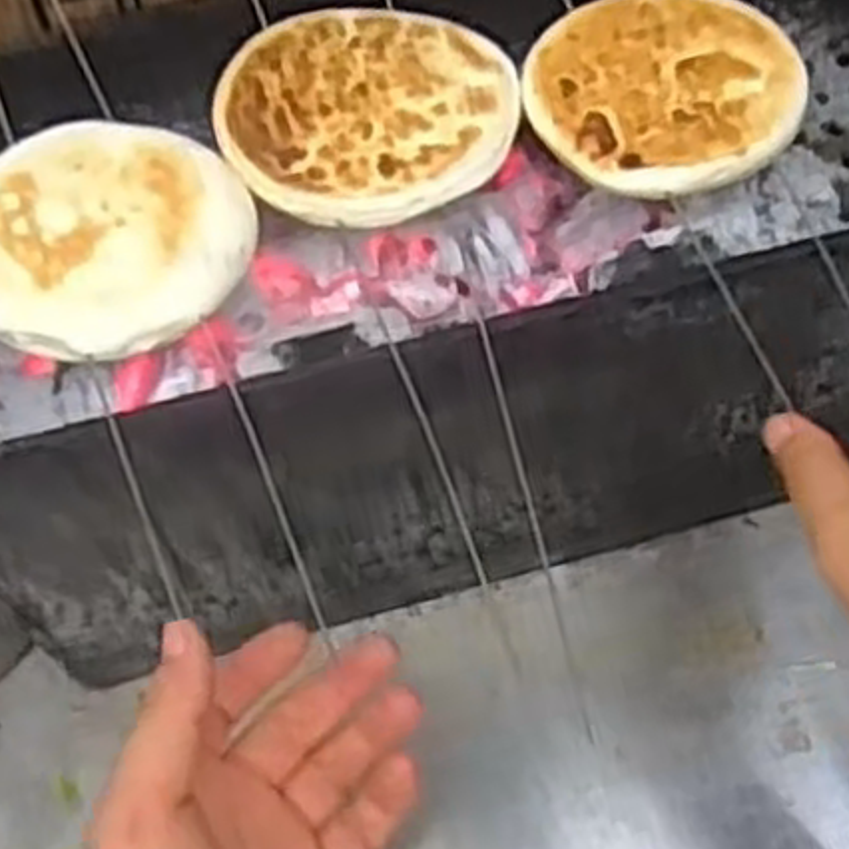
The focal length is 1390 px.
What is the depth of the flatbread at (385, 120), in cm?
55.5
